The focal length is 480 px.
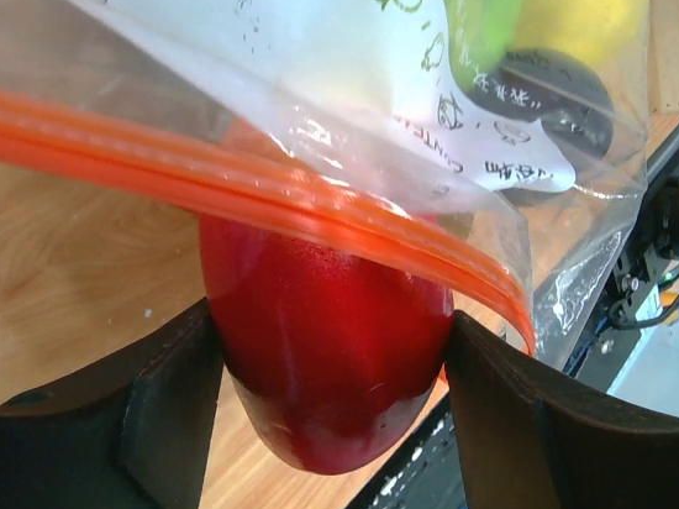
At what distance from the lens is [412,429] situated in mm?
261

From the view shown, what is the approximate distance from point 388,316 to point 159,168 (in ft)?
0.186

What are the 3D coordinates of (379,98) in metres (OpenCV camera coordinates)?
(0.009, -0.035, 0.109)

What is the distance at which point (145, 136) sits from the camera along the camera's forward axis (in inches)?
3.25

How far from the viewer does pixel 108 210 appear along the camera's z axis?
0.538 ft

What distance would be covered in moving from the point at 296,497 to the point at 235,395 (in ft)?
0.202

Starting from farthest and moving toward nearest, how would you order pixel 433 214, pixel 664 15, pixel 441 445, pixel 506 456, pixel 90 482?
1. pixel 664 15
2. pixel 441 445
3. pixel 433 214
4. pixel 506 456
5. pixel 90 482

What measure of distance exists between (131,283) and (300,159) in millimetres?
105

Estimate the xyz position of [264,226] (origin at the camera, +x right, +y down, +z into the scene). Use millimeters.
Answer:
(-14, -5, 90)

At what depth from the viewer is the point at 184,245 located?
18.0 cm

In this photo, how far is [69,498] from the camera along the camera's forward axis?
0.063 meters

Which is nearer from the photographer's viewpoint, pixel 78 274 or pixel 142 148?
pixel 142 148

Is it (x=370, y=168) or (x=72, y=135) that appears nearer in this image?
(x=72, y=135)

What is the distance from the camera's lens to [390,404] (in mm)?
119

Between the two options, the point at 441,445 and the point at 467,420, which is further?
the point at 441,445

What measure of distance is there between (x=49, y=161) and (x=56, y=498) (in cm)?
5.3

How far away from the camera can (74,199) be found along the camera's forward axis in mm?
158

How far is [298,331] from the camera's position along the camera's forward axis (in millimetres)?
106

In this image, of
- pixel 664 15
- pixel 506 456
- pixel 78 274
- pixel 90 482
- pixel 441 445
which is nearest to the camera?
pixel 90 482

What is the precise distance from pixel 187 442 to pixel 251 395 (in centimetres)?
2.1

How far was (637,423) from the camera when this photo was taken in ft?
0.210

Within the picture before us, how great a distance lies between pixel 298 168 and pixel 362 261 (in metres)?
0.024

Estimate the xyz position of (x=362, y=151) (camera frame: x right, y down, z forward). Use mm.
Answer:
(5, -22, 102)
